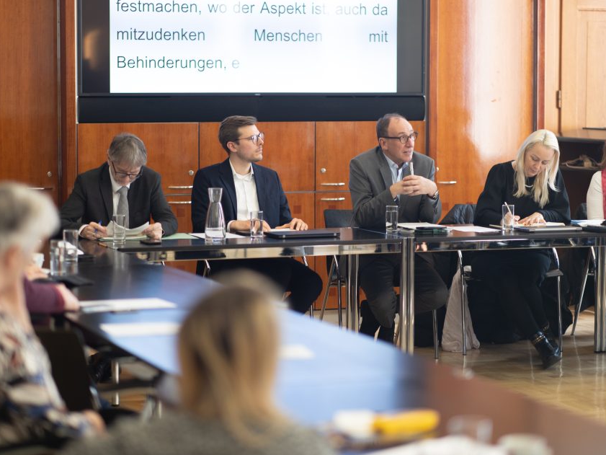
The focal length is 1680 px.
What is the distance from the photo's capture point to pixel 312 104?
1244 centimetres

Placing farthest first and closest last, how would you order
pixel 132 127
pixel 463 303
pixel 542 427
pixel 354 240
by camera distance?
pixel 132 127, pixel 463 303, pixel 354 240, pixel 542 427

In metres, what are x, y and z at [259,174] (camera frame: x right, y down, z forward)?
(-0.26, -0.31, 9.84)

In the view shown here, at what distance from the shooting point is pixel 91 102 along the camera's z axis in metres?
11.7

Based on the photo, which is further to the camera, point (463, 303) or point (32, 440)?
point (463, 303)

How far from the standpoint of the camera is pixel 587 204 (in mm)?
10971

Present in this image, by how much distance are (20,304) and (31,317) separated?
4.20 ft

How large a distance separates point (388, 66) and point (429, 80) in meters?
0.34

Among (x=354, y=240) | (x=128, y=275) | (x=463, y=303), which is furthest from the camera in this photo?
(x=463, y=303)

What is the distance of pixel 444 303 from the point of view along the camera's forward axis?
31.3 ft

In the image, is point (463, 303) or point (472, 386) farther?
point (463, 303)

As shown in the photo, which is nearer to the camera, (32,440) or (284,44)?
(32,440)

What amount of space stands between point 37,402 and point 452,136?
981cm

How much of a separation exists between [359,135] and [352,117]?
161mm

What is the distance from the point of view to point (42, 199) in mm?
3420

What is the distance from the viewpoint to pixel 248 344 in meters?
2.31

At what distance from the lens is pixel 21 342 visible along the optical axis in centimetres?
330

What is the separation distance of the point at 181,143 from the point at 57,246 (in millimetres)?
5588

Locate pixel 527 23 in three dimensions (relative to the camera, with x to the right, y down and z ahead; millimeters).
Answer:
(1759, -1601, 13190)

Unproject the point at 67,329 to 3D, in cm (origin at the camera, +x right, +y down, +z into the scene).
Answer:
(-59, 26, 420)

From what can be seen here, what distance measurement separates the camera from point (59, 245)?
6.36m

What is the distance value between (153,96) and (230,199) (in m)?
2.50

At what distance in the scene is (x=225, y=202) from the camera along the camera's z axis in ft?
31.5
